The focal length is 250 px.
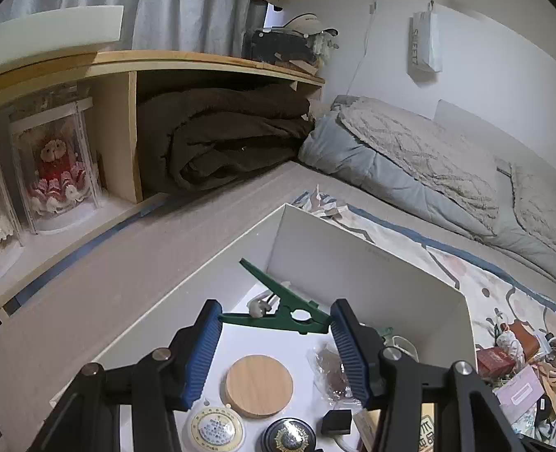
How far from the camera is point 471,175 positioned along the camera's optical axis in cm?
69.1

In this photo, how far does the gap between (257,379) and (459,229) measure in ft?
2.54

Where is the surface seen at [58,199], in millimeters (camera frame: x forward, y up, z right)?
(320, 55, -385)

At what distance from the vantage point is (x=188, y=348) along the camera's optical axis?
79 mm

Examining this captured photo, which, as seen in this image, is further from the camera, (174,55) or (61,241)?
(174,55)

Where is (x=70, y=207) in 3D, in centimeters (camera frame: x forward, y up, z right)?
(34.3, 4.1, -37.2)

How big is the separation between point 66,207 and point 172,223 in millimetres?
212

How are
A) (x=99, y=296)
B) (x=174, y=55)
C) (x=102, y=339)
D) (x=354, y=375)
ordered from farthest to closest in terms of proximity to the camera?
(x=174, y=55)
(x=99, y=296)
(x=102, y=339)
(x=354, y=375)

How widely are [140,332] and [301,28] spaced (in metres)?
1.16

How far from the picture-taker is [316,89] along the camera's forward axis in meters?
1.11

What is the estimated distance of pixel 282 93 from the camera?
68.2cm

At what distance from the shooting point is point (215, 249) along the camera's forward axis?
1.325 feet

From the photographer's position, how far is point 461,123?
0.88m

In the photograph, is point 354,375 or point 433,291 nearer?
point 354,375

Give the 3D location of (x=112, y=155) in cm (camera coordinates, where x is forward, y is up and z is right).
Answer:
(39.5, 14.0, -31.5)

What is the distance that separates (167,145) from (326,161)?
1.752 ft

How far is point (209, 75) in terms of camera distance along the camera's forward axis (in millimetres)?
498

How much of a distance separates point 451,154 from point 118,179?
1.02 m

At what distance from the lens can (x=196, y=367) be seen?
0.08 m

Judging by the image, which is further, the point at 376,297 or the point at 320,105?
the point at 320,105

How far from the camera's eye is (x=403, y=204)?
719 mm

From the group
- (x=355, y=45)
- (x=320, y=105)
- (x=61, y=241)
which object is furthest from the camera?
(x=355, y=45)

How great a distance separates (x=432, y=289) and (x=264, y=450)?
0.25m
